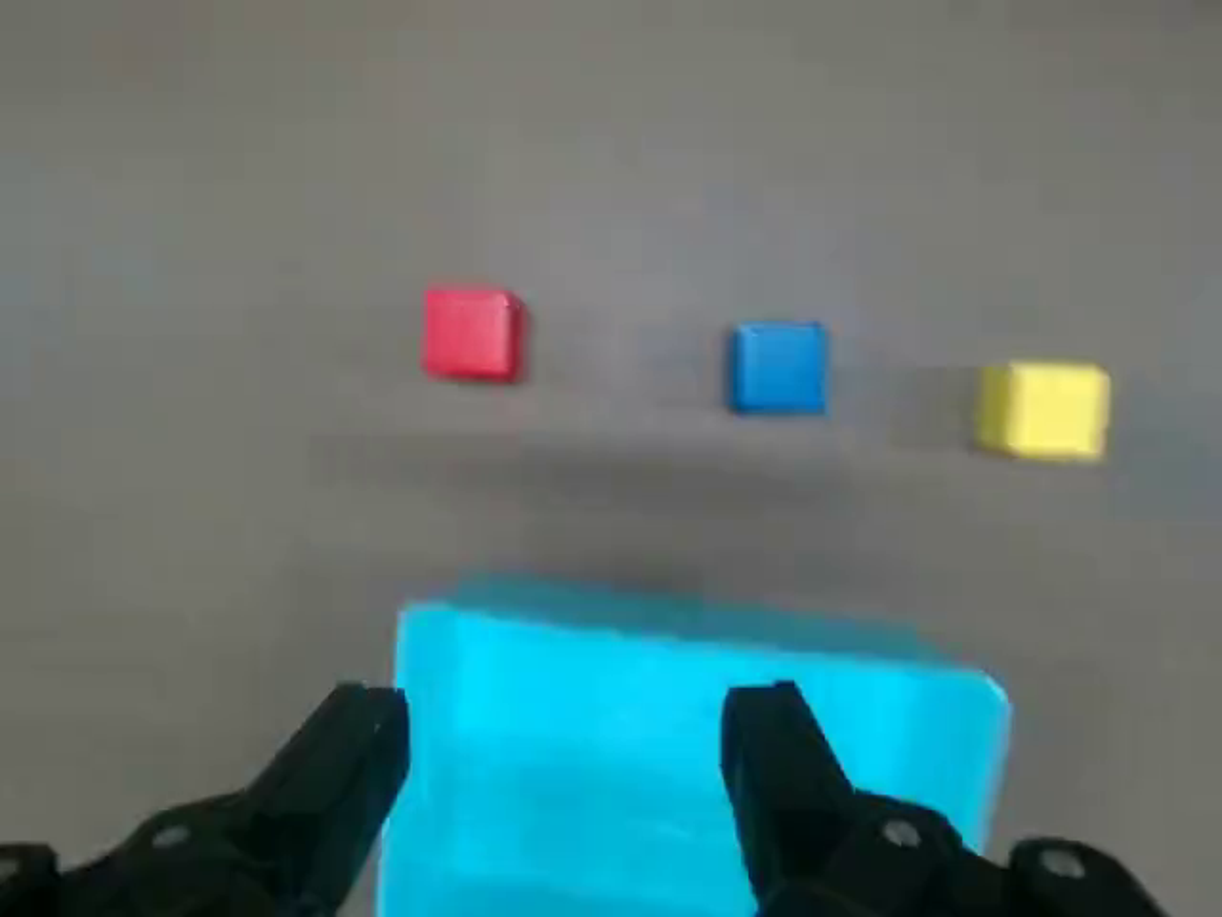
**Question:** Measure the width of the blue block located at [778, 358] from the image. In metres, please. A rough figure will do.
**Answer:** Somewhere near 0.05 m.

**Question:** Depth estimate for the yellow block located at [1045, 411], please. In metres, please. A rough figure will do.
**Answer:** The depth is 0.41 m.

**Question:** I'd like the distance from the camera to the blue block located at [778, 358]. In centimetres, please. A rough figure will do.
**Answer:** That's 42 cm.

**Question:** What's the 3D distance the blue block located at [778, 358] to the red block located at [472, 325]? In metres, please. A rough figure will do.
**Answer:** About 0.18 m, straight-line.

